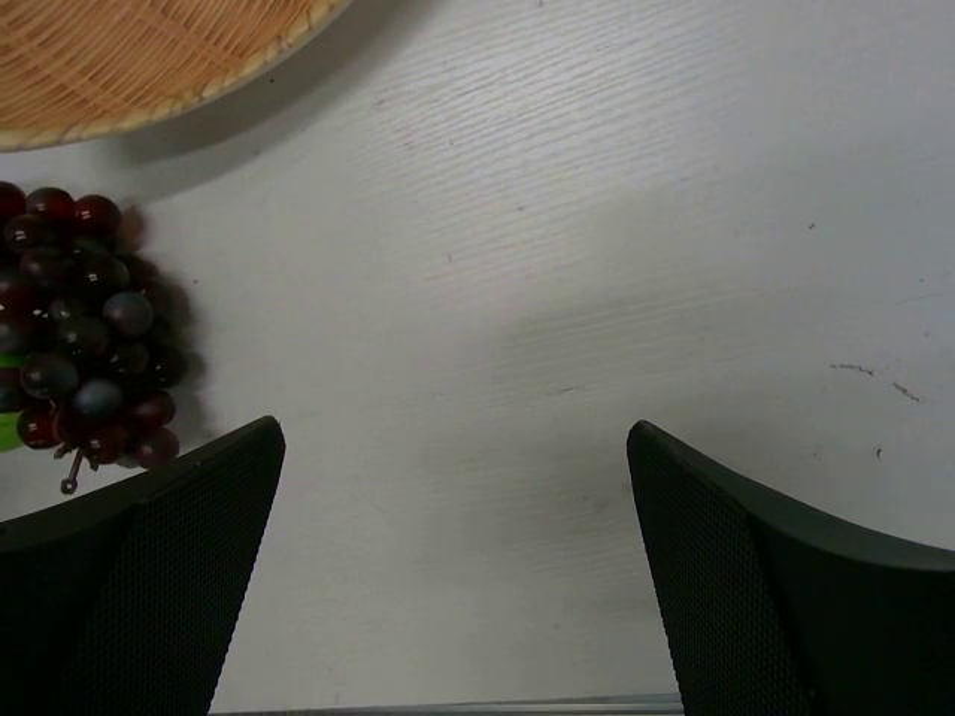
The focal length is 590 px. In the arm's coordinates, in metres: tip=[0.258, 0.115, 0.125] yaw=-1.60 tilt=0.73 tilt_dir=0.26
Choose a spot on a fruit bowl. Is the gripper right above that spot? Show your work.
Fruit bowl: pixel (91, 67)
Spot straight below the gripper: (530, 356)
Error right in the picture ≈ -0.188 m
Error up in the picture ≈ 0.124 m
Picture right, in the arm's axes = (cos(yaw), sin(yaw)) = (cos(-1.60), sin(-1.60)) = (-0.029, -1.000)
Picture up, in the arm's axes = (-sin(yaw), cos(yaw)) = (1.000, -0.029)
Move = error right × picture right + error up × picture up = -0.188 × (-0.029, -1.000) + 0.124 × (1.000, -0.029) = (0.129, 0.184) m
Target = tip + move = (0.258, 0.115) + (0.129, 0.184) = (0.387, 0.299) m
Length of the move = √(0.129² + 0.184²) = 0.225 m
Lined up (within 0.02 m)? 0.225 ≥ 0.02, so no
